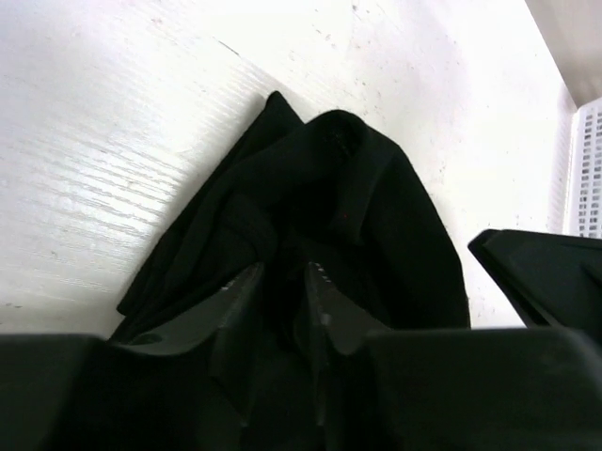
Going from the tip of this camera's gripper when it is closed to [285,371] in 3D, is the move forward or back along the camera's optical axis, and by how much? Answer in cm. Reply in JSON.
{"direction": "forward", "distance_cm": 2.6}

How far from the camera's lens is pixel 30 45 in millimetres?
116

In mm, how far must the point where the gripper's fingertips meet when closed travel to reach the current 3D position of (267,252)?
14

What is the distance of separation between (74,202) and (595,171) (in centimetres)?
61.7

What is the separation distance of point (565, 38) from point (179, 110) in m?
0.566

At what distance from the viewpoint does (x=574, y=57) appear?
50.8 cm

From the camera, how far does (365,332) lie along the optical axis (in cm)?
7.8

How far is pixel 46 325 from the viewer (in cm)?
11.9

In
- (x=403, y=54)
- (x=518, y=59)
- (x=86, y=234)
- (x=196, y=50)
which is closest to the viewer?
(x=86, y=234)

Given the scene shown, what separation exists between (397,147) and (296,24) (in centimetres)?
8.3

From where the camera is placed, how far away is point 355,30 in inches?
8.56

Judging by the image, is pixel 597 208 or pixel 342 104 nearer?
pixel 342 104

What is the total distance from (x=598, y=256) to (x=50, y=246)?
0.658 ft

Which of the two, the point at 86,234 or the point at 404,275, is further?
the point at 404,275

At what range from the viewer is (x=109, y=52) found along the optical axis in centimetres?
13.1

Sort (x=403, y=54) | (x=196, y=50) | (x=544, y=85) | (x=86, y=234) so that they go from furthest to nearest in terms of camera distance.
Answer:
(x=544, y=85)
(x=403, y=54)
(x=196, y=50)
(x=86, y=234)

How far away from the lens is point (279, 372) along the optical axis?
0.173 m

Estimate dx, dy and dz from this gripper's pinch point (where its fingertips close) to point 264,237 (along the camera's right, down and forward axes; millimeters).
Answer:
(-8, -14, 8)

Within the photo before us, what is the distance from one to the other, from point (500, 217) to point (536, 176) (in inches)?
4.77

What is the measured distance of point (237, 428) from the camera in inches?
3.85

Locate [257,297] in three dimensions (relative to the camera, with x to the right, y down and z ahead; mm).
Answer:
(-14, 25, 138)

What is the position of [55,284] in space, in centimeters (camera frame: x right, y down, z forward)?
(-7.9, 1.8, 12.1)

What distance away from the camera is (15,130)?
4.47 inches

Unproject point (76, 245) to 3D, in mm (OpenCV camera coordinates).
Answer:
(-75, 5, 125)

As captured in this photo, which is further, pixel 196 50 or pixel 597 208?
pixel 597 208

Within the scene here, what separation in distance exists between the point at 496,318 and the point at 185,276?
336mm

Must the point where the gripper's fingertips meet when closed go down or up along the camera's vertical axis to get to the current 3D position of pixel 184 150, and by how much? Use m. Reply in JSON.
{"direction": "up", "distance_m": 0.049}
